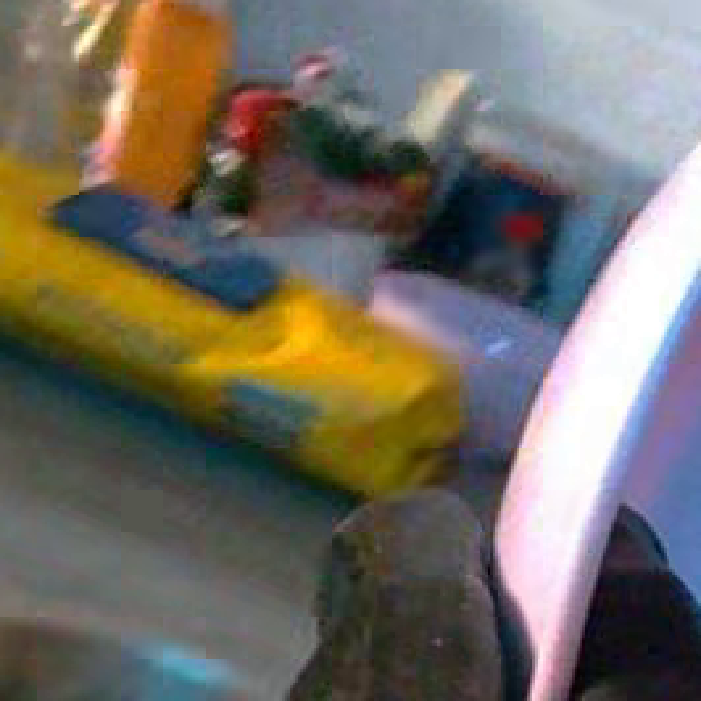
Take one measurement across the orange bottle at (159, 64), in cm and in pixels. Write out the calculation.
Physical size ≈ 5.1 cm
Edges: (125, 54), (223, 84)
Size in the image = √((223 − 125)² + (84 − 54)²) = 102 px
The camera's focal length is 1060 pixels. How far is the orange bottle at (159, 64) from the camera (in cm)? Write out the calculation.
Distance from the camera = focal length × physical size / size in the image = 1060 × 5.1 / 102 = 53.0 cm
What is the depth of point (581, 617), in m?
0.068
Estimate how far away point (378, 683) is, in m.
0.064
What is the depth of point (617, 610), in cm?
7.1
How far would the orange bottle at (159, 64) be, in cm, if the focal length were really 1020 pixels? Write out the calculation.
Distance from the camera = focal length × physical size / size in the image = 1020 × 5.1 / 102 = 51.0 cm
